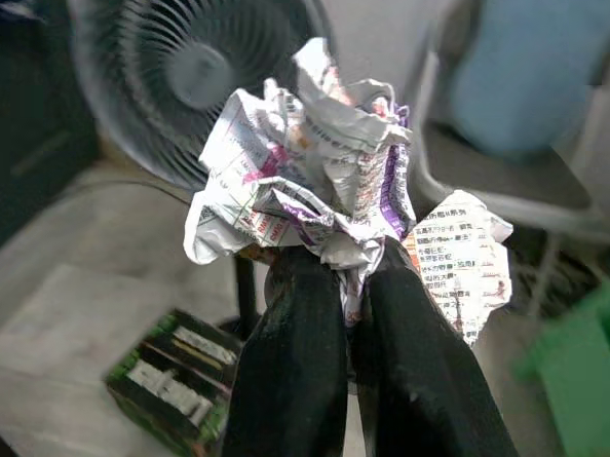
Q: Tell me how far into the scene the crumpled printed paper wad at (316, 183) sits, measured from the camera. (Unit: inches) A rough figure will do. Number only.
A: 3
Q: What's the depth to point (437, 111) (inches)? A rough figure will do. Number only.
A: 41
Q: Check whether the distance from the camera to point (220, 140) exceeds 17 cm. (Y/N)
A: N
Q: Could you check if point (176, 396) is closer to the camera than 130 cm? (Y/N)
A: Y
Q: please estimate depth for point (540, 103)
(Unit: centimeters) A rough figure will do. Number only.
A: 91
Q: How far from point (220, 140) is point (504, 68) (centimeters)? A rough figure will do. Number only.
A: 98
